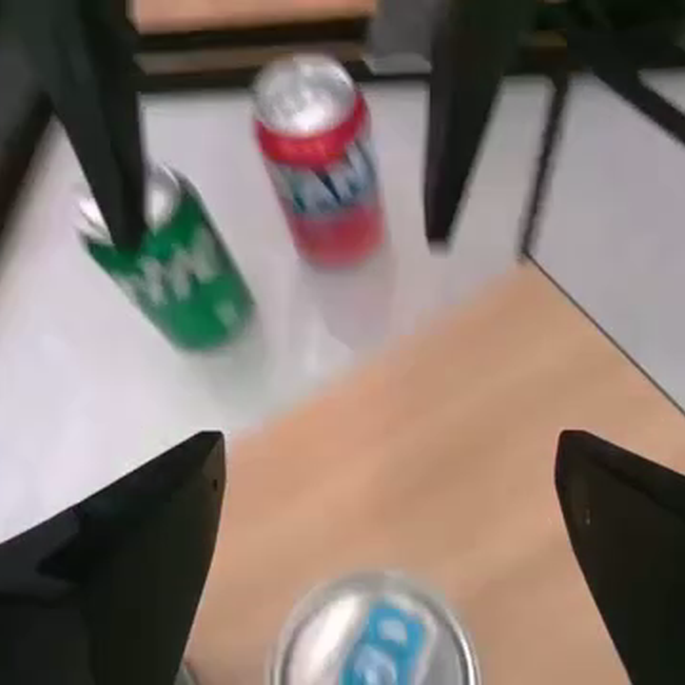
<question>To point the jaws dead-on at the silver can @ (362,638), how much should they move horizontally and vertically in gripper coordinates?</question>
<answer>0.001 m left; 0.071 m down</answer>
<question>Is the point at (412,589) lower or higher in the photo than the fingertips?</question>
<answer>lower</answer>
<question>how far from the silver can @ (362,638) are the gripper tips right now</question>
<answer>~0.077 m</answer>
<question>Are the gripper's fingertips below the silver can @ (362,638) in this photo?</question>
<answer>no</answer>
